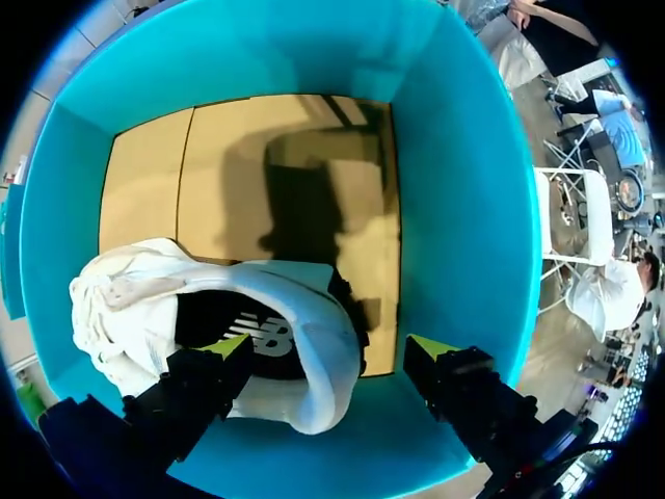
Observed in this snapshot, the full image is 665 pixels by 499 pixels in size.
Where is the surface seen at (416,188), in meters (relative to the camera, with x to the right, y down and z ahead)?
(0.068, -0.053, 0.161)

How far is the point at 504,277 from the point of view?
0.249 feet

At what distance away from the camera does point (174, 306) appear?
8.0 centimetres

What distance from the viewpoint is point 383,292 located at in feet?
0.632

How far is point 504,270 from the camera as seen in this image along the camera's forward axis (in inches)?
2.98

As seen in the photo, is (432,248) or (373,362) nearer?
(432,248)

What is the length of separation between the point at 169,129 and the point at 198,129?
0.144 ft

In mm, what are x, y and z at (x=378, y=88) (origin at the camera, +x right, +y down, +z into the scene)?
(47, -163, 167)

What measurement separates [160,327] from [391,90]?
0.843 feet

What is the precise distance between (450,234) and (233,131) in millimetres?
208

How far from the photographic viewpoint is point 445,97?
10.1 centimetres

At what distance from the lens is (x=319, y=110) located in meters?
0.183

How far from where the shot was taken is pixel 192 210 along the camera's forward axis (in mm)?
174

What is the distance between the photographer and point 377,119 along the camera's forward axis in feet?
0.619

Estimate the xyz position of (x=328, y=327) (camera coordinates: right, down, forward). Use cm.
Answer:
(-0.1, 3.3, 9.5)

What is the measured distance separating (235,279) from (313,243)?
0.315ft

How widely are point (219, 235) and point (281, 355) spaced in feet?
0.376

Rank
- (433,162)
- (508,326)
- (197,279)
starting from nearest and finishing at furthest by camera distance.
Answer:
(508,326)
(197,279)
(433,162)

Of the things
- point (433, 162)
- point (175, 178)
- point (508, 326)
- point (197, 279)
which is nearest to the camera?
point (508, 326)

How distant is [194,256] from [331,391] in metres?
0.173

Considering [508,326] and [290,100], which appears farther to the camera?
[290,100]

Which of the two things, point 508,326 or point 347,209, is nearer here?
point 508,326

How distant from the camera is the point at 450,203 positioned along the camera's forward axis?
0.389ft
